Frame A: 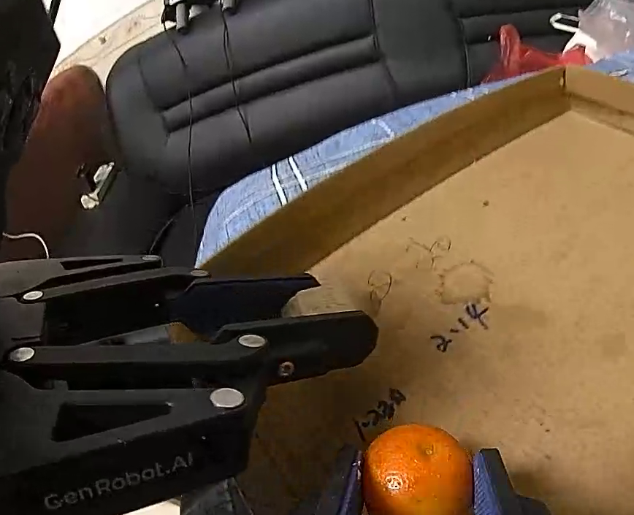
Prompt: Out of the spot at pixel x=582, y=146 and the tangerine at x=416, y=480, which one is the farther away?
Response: spot at pixel x=582, y=146

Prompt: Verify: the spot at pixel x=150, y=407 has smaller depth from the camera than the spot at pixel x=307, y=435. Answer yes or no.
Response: Yes.

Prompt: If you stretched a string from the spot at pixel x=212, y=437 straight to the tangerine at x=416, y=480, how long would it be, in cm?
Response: 5.4

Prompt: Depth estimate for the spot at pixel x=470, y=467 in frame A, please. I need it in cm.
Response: 10.7

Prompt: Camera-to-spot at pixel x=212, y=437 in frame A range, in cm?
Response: 8.2

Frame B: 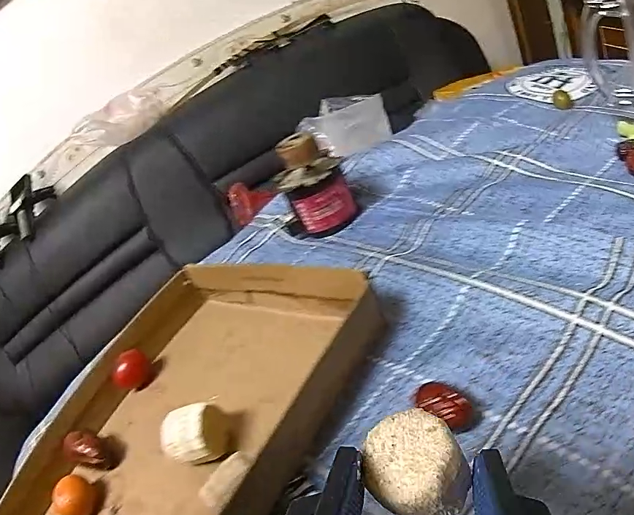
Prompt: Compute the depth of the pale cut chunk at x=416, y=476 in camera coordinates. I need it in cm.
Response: 9.8

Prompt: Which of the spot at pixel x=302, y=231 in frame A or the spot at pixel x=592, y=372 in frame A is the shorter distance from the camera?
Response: spot at pixel x=592, y=372 in frame A

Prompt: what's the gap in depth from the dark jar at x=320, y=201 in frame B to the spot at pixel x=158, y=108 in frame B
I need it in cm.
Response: 81.2

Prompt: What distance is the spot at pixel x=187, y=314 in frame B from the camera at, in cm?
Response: 38.9

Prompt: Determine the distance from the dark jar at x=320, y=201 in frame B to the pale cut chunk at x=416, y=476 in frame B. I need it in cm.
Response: 30.5

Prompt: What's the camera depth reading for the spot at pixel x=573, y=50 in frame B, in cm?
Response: 107.2

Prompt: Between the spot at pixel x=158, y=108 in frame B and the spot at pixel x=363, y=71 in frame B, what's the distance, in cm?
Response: 57.8

